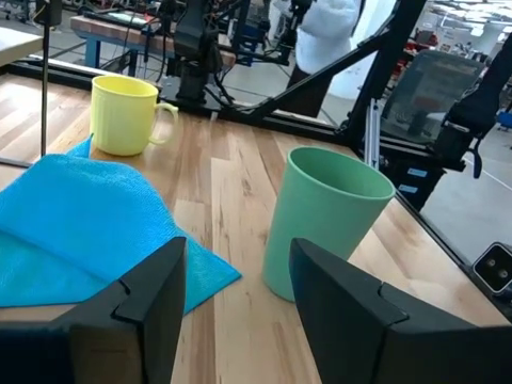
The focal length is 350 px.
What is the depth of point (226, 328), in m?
0.268
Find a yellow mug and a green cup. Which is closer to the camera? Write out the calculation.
Yellow mug: pixel (126, 111), depth: about 43.8 cm
Green cup: pixel (328, 225), depth: about 25.2 cm
Compare the depths: 25.2 < 43.8
Closer: green cup
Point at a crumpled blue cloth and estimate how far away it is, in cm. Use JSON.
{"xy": [73, 235], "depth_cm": 28.8}
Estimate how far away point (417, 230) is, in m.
0.488
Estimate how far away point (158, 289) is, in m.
0.070
